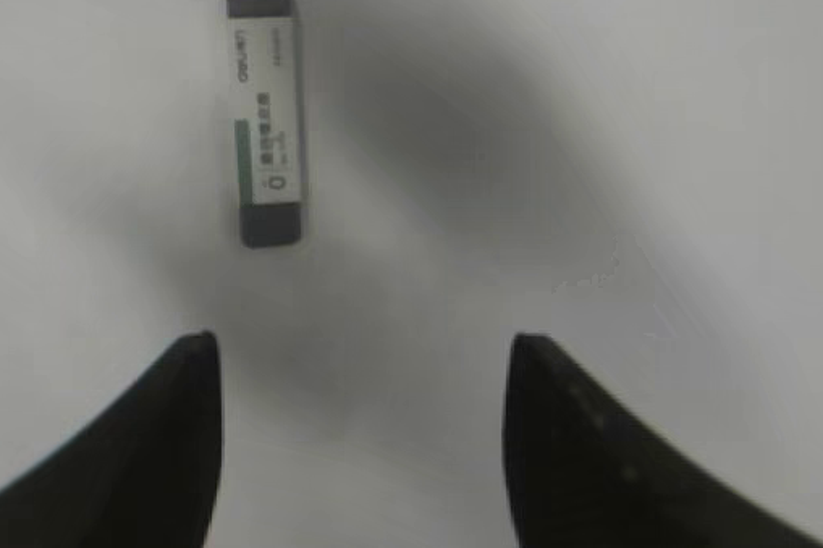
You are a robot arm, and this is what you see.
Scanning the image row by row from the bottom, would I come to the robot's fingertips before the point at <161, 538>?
no
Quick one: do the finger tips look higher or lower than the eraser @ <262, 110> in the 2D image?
lower
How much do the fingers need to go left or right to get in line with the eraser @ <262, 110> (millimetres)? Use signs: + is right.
-26
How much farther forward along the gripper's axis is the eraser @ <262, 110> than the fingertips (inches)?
3.7
